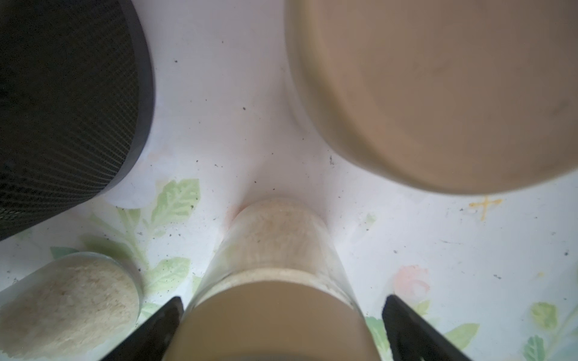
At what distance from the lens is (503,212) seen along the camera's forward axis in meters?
0.172

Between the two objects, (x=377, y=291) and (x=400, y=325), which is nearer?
(x=400, y=325)

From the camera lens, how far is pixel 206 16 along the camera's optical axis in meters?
0.131

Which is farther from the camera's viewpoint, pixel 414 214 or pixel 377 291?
pixel 377 291

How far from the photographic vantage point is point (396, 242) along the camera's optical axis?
0.180 m

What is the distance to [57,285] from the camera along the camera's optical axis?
0.464 feet

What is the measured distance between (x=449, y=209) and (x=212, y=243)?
0.205m

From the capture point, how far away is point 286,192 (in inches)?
6.52

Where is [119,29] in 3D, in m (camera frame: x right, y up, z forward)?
(-0.095, 0.086, 0.116)

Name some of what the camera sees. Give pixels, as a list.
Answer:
- beige-lidded jar (274,322)
- rice (278,228)

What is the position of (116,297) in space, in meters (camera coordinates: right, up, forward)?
(-0.133, -0.081, 0.160)

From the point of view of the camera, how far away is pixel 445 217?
0.173 meters

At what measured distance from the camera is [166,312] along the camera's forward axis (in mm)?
82

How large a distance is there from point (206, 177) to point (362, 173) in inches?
4.88

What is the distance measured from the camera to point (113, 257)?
183 mm

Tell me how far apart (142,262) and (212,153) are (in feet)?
0.388

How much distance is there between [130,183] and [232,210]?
0.084 metres

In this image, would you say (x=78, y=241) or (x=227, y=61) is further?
(x=78, y=241)
